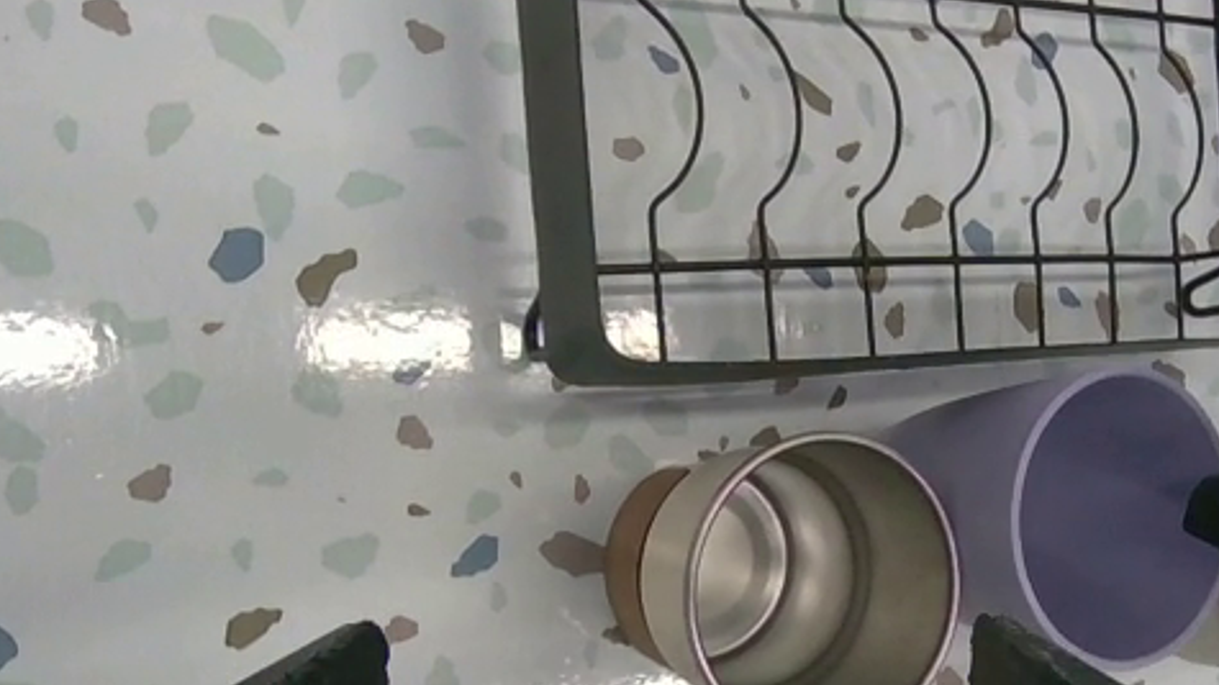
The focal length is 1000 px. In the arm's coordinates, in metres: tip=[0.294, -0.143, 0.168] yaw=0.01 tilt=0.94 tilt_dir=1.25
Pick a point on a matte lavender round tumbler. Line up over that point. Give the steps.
Matte lavender round tumbler: pixel (1063, 478)
Going straight down, the gripper lands at: (483, 564)
Offset right in the image ≈ 0.159 m
Offset up in the image ≈ 0.025 m
Image right, in the arm's axes = (cos(yaw), sin(yaw)) = (cos(0.01), sin(0.01)) = (1.000, 0.010)
Image up, in the arm's axes = (-sin(yaw), cos(yaw)) = (-0.010, 1.000)
Move = offset right × image right + offset up × image up = 0.159 × (1.000, 0.010) + 0.025 × (-0.010, 1.000) = (0.159, 0.027) m
New position = tip + move = (0.294, -0.143) + (0.159, 0.027) = (0.453, -0.116) m
Length of the move = √(0.159² + 0.027²) = 0.161 m
Already lined up (within 0.02 m)? 0.161 ≥ 0.02, so no
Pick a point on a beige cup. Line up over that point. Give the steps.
Beige cup: pixel (784, 573)
Going straight down, the gripper lands at: (483, 564)
Offset right in the image ≈ 0.089 m
Offset up in the image ≈ -0.004 m
Image right, in the arm's axes = (cos(yaw), sin(yaw)) = (cos(0.01), sin(0.01)) = (1.000, 0.010)
Image up, in the arm's axes = (-sin(yaw), cos(yaw)) = (-0.010, 1.000)
Move = offset right × image right + offset up × image up = 0.089 × (1.000, 0.010) + (-0.004) × (-0.010, 1.000) = (0.089, -0.003) m
New position = tip + move = (0.294, -0.143) + (0.089, -0.003) = (0.383, -0.146) m
Length of the move = √(0.089² + (-0.003)²) = 0.089 m
Already lined up (within 0.02 m)? 0.089 ≥ 0.02, so no
